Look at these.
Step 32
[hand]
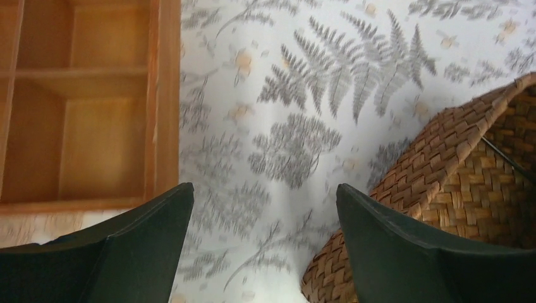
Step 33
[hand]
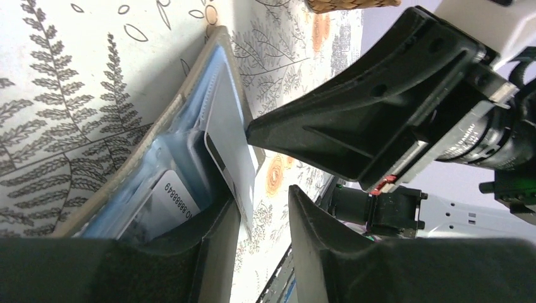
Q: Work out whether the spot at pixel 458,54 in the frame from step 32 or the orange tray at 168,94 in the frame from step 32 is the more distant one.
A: The spot at pixel 458,54 in the frame from step 32 is the farther one.
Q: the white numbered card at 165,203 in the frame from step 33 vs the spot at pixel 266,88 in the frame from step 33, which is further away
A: The spot at pixel 266,88 in the frame from step 33 sits farther back.
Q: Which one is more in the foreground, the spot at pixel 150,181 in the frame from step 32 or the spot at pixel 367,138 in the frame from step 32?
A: The spot at pixel 150,181 in the frame from step 32 is closest.
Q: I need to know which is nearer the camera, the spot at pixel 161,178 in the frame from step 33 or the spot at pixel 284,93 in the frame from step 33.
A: Going with the spot at pixel 161,178 in the frame from step 33.
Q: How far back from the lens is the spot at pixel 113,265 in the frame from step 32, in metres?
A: 0.07 m.
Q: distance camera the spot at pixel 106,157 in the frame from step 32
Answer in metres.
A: 0.20 m or so.
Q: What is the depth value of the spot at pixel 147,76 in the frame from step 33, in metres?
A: The depth is 0.10 m.
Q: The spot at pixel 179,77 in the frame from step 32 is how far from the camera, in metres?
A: The spot at pixel 179,77 in the frame from step 32 sits about 0.22 m away.
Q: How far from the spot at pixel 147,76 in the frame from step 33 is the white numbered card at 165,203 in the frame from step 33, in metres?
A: 0.05 m or so.
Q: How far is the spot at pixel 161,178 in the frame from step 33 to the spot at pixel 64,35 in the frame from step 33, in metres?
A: Around 0.05 m, point to point.
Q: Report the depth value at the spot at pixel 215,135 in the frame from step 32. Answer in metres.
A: Roughly 0.21 m from the viewpoint.
